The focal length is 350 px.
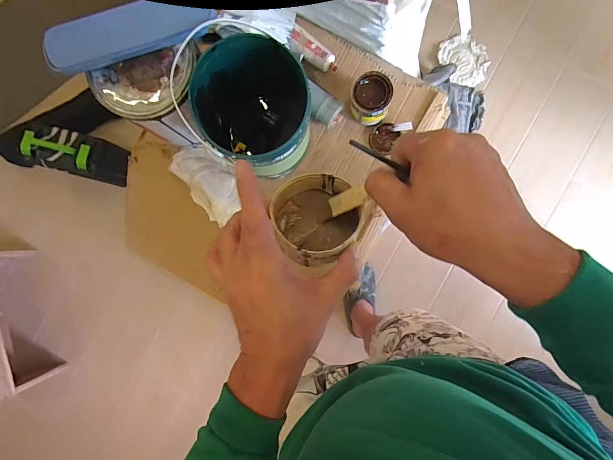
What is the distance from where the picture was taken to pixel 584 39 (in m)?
1.175

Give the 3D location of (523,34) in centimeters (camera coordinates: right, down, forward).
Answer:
(73.3, -66.0, 119.1)

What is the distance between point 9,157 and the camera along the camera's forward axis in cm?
122.3

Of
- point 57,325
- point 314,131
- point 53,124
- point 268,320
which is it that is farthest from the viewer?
point 57,325

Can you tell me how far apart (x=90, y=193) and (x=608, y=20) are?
186.7 cm

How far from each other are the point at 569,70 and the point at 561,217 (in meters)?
0.496

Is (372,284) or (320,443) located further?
(372,284)

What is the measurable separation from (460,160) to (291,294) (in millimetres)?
158

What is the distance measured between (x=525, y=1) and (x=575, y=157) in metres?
0.546

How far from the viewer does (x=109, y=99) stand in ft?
1.622

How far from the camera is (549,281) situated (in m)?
0.207

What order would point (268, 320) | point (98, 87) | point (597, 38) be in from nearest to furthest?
1. point (268, 320)
2. point (98, 87)
3. point (597, 38)

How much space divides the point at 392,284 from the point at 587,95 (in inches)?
36.02

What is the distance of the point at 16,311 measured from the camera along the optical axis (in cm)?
122.2

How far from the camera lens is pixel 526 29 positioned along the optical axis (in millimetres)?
1189

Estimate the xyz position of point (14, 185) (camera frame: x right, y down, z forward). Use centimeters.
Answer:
(-103.8, -15.8, 125.3)

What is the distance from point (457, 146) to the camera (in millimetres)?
238

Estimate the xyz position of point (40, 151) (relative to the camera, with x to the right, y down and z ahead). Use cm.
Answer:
(-79.9, -23.7, 106.0)

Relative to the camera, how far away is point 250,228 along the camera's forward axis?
275mm

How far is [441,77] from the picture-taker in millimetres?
1144

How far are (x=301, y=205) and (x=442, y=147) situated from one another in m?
0.166

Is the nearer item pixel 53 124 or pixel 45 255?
pixel 53 124

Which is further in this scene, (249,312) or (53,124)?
(53,124)
